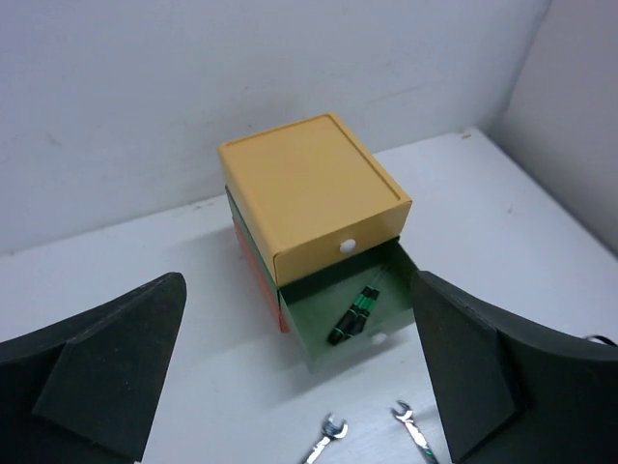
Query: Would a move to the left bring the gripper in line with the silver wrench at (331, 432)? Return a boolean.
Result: False
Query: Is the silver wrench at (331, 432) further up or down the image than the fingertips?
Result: Down
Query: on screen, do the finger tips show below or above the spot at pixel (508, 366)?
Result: Above
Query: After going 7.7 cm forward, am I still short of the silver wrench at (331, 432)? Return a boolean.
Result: False
